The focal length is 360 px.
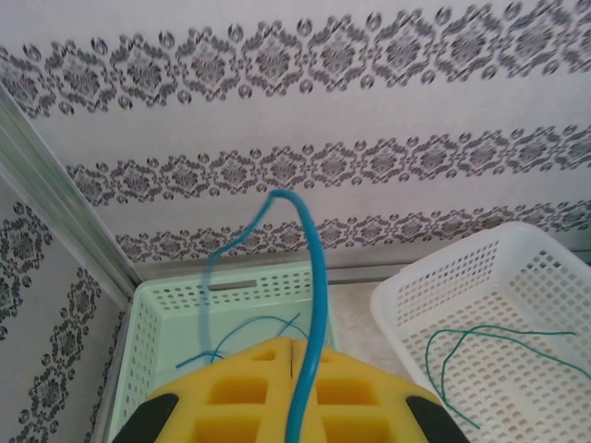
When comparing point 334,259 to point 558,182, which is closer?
point 558,182

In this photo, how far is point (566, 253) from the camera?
1.470ft

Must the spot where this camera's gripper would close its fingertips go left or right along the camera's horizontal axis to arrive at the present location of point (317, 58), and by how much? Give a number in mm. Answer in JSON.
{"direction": "right", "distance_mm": 25}

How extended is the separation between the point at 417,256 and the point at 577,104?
29.2 centimetres

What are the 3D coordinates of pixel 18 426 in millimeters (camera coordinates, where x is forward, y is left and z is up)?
(371, 279, -208)

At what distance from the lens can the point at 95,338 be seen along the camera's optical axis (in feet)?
1.700

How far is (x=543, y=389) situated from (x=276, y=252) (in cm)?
39.0

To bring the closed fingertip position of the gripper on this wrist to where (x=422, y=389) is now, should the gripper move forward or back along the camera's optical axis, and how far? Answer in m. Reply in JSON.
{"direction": "back", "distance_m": 0.026}

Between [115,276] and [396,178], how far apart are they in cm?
43.0

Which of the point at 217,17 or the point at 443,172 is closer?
the point at 217,17

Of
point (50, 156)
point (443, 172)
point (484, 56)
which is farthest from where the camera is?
point (443, 172)

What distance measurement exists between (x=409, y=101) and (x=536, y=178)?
229 mm

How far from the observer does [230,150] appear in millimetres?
411

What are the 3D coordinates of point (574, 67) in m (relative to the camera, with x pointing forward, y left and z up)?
(0.351, -0.278, 0.153)

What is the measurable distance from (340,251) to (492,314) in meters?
0.232

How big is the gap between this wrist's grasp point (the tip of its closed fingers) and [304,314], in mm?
447

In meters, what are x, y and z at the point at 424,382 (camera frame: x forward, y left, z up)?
(0.366, -0.137, -0.161)

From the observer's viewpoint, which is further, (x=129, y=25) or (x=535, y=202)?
(x=535, y=202)

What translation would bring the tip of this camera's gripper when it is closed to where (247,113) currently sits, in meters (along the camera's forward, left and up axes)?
(0.280, 0.043, 0.149)

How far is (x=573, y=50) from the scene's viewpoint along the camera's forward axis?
0.337 meters

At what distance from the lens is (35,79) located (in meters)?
0.335

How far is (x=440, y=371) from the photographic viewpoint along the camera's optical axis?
0.465m

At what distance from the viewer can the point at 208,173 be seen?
43.5 cm

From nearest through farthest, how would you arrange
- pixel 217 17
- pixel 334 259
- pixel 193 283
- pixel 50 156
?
pixel 217 17
pixel 50 156
pixel 193 283
pixel 334 259

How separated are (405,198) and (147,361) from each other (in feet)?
1.319

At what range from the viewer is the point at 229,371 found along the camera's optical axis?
0.073 m

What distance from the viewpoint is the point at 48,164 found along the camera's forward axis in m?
0.402
